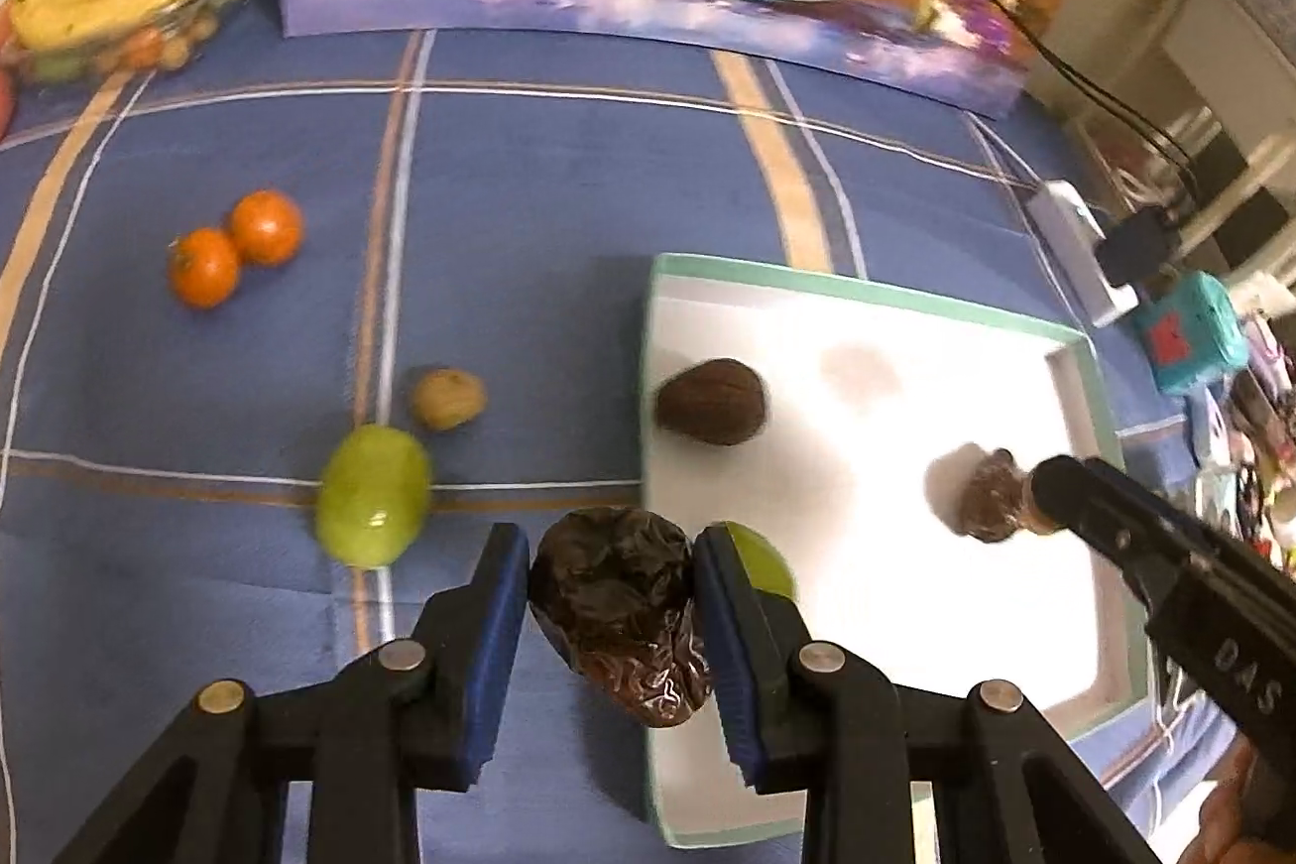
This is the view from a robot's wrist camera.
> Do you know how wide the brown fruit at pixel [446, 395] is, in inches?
1.1 in
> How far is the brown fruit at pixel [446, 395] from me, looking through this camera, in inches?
8.6 in
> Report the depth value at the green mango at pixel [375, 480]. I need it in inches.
7.4 in
